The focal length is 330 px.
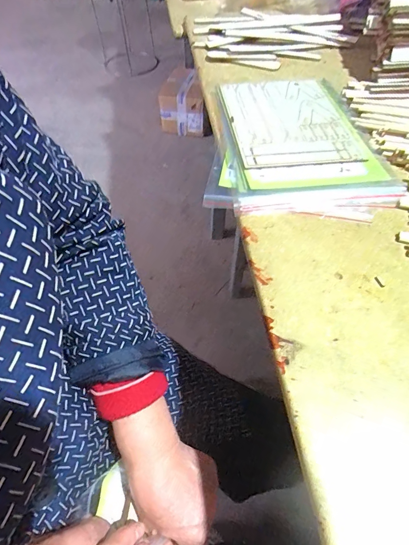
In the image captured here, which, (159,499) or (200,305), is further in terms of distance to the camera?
(200,305)

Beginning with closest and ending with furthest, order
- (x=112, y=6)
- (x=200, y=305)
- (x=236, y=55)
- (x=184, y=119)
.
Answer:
(x=236, y=55) → (x=200, y=305) → (x=184, y=119) → (x=112, y=6)

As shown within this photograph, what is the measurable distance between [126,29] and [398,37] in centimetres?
204.5

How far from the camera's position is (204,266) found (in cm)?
119.6

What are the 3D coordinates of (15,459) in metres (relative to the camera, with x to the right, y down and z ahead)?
(-0.082, 0.081, 0.136)

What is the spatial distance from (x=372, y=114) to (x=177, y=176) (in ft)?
3.663

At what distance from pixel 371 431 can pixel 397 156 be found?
28.9 centimetres

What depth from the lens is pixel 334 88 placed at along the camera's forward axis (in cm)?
45.2

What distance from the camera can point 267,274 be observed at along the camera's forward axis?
27.0 centimetres

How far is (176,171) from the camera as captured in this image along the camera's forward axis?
4.751 feet

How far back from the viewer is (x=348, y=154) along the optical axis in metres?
0.351

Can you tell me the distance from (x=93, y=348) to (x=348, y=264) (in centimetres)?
23.2

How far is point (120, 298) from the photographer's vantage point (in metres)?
0.303

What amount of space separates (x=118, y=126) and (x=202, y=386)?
1709 mm

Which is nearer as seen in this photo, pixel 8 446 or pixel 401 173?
pixel 8 446

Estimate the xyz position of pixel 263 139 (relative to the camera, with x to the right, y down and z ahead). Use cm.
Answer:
(6.5, -14.6, 36.9)

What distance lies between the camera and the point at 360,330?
24.0 centimetres

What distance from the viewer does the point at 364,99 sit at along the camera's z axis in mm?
417

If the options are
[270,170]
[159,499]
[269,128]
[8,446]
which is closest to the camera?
[8,446]

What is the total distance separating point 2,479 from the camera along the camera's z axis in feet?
0.426

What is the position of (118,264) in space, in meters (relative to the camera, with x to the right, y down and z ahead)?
(-0.082, -0.008, 0.308)

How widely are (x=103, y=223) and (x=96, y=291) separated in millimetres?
64

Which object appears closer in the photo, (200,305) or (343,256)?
(343,256)
